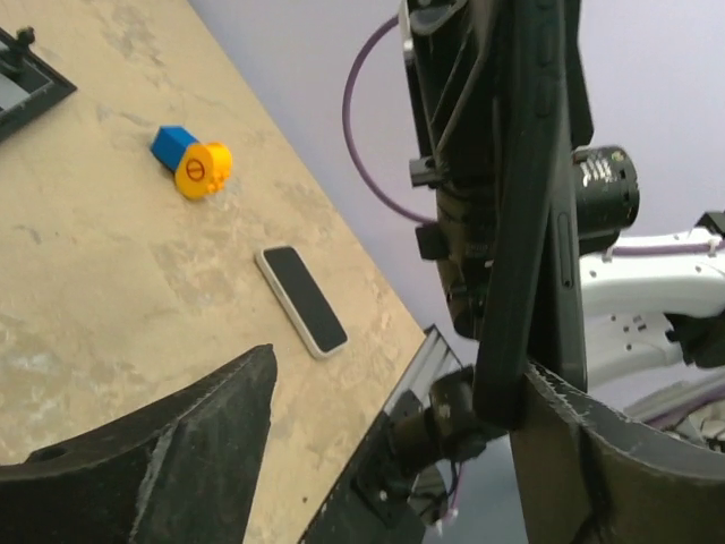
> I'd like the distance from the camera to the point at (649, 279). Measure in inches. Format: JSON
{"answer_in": 14.0}
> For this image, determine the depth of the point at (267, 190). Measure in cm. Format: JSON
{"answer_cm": 69.9}
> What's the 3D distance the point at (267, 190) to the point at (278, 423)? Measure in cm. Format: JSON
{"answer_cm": 34.0}
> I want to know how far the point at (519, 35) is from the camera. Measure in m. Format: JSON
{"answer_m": 0.124}
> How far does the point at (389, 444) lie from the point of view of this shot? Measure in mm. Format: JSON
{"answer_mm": 576}
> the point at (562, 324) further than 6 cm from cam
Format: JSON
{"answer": true}
